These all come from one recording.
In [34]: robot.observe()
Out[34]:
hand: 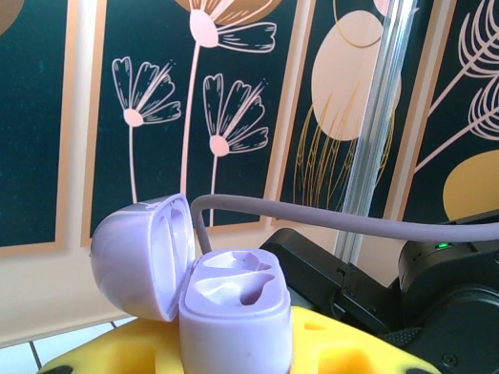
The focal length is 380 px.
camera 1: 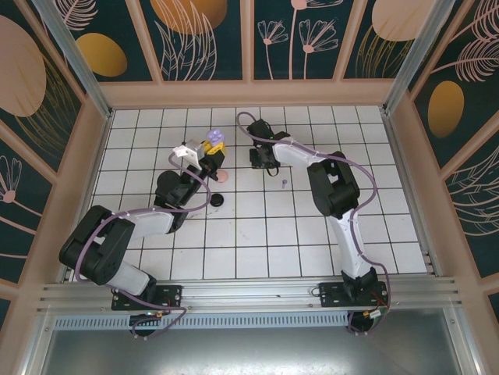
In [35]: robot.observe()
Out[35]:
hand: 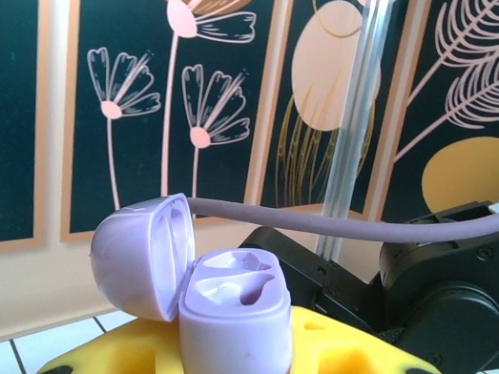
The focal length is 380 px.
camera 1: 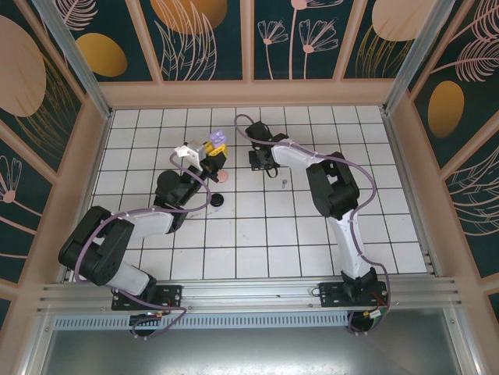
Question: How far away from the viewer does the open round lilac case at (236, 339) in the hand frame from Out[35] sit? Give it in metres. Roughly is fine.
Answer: 0.06 meters.

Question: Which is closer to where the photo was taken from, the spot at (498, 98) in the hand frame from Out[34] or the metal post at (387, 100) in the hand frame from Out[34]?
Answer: The spot at (498, 98) in the hand frame from Out[34].

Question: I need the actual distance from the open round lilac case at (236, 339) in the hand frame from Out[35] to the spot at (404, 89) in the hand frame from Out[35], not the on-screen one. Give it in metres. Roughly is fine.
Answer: 0.80 meters.

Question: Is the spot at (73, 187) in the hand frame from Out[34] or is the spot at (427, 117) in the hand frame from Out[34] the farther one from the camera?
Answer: The spot at (427, 117) in the hand frame from Out[34].

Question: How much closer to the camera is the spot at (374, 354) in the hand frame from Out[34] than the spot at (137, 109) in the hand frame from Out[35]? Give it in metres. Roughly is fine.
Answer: 0.44 meters.

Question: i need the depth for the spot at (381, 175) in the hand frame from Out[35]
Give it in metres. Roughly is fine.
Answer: 0.81 meters.

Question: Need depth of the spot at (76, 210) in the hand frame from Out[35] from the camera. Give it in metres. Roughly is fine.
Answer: 0.48 meters.

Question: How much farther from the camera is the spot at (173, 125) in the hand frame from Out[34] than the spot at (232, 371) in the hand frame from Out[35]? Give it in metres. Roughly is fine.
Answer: 0.47 meters.

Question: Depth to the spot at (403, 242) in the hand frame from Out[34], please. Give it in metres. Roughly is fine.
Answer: 0.79 meters.

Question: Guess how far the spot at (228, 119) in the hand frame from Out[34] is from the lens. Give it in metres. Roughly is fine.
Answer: 0.59 meters.

